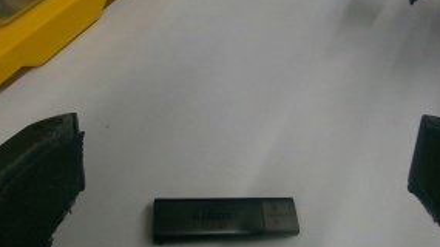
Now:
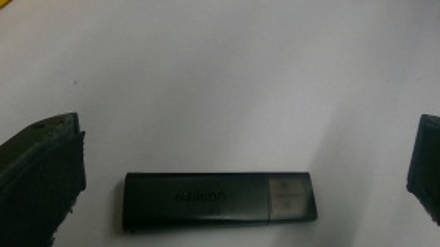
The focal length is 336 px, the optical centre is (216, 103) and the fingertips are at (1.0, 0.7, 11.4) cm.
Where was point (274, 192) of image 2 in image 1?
[266, 212]
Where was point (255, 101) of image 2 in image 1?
[250, 141]
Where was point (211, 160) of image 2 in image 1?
[217, 188]
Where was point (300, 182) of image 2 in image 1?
[286, 205]
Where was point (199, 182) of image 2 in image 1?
[211, 205]
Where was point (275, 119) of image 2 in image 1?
[266, 156]
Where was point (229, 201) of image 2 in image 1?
[233, 219]
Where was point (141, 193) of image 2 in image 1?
[166, 214]
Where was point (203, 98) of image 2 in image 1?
[209, 138]
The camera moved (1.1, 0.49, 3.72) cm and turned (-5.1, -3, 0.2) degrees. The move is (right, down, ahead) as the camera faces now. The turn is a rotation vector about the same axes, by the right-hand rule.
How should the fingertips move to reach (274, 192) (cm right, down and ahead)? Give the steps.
Match in image 1: (266, 212)
Lens distortion: small, but there's too little parallax to triangulate reliably
Estimated depth ≈ 11.1 cm
Right of the camera = (x - centre x) × depth / focal length = (274 - 216) × 11.1 / 336 = 1.9 cm
Down from the camera = (y - centre y) × depth / focal length = (192 - 103) × 11.1 / 336 = 2.9 cm
From the fingertips = (right, down, depth) - fingertips = (1.9, 2.9, 11.1) - (1.0, 0.7, 11.4) = (0.9, 2.2, -0.3) cm
Between the fingers? no
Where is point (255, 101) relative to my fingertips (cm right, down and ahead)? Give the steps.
Match in image 1: (250, 141)
Lens distortion: small
Corrected for the turn = (250, 141) rotated by (5.1, 3, -0.2) degrees = (268, 111)
Shift in x = 268 - 255 = 13 px
Pixels from centre = 268 - 216 = 52 px
Depth = (focal length × move right - pixels from centre × move ahead) / shift = (336 × 1.1 - 52 × 3.72) / 13 = (369.6 - 193.44) / 13 = 176.16 / 13 = 13.6 cm
Right of the camera = (x - centre x) × depth / focal length = (255 - 216) × 13.6 / 336 = 1.6 cm
Down from the camera = (y - centre y) × depth / focal length = (101 - 103) × 13.6 / 336 = -0.1 cm
From the fingertips = (right, down, depth) - fingertips = (1.6, -0.1, 13.6) - (1.0, 0.7, 11.4) = (0.6, -0.8, 2.2) cm
Between the fingers? no
